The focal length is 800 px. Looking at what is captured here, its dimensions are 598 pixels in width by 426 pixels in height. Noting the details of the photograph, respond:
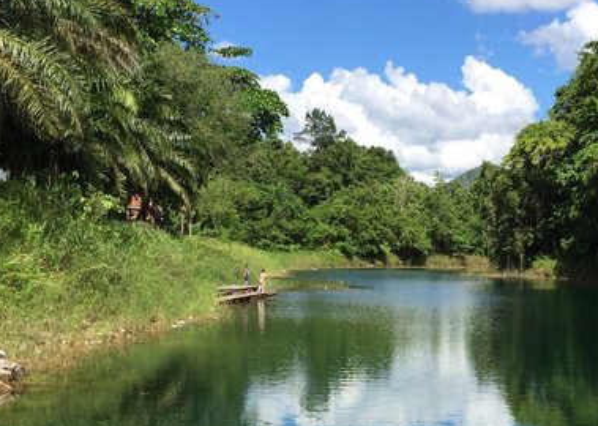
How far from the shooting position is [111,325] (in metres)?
18.7

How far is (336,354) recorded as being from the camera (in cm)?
1803

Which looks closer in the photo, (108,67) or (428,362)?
(428,362)

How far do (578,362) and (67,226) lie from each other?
11.7m

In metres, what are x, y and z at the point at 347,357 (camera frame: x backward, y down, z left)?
(-17.52, 3.20, -1.08)

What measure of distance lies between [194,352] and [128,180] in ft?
48.0

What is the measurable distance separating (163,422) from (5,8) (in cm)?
1107

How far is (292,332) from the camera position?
2222 cm

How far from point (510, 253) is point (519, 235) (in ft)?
10.1

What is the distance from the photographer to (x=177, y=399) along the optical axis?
1293cm

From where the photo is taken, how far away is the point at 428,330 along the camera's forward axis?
22847 millimetres

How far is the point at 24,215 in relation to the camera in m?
17.2

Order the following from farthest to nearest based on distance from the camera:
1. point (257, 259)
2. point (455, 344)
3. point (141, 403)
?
1. point (257, 259)
2. point (455, 344)
3. point (141, 403)

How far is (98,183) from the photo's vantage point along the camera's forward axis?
25483 mm

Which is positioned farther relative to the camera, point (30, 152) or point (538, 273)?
point (538, 273)

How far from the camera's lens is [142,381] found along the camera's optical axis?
47.0 feet

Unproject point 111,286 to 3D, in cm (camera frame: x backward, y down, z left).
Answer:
(-1974, 179, 451)

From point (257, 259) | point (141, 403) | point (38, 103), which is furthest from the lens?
point (257, 259)

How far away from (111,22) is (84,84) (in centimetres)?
377

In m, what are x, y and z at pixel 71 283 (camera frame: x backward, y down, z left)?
(-17.75, 1.54, 4.89)

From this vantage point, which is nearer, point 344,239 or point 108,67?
point 108,67

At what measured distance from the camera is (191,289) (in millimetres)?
26365

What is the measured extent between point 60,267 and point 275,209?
53.8 metres
